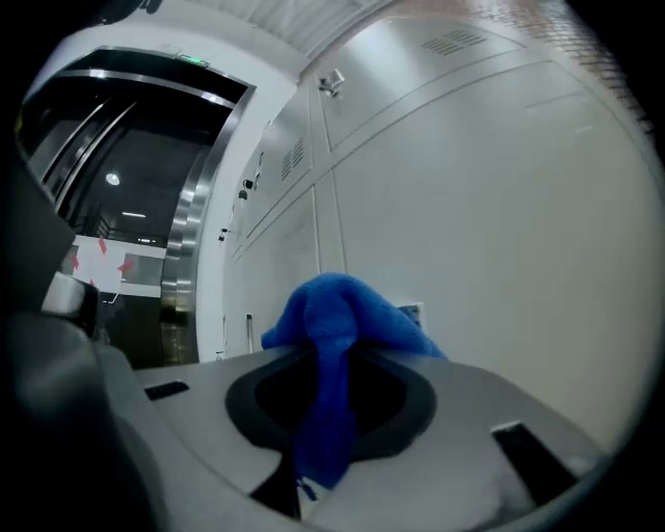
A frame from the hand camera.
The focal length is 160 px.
Estimate the extra distance from the camera to the spot at pixel <278, 147> compared with the spot at pixel <339, 348>. Use cm. Tell me briefly.
Answer:
Around 21.4 centimetres, I think.
Estimate the extra distance from the camera to the spot at pixel <253, 129> compared with the blue cloth at <338, 322>. Use cm. Tell me briefly.
Answer:
Around 80.2 centimetres, I think.
Estimate the extra distance from the camera to the spot at pixel <293, 157> compared with the spot at pixel <380, 195>. Use cm. Tell me briefly.
Answer:
Around 12.2 centimetres, I think.
Estimate the extra distance from the camera to the spot at pixel <381, 217> compared with the spot at pixel <380, 313>. Use cm. Tell me briefly.
Answer:
Around 2.1 centimetres, I think.
How far does the blue cloth at <338, 322> sit from the spot at pixel <293, 157>? Use cm. Tell me briefly.
Answer:
Roughly 27.0 centimetres.
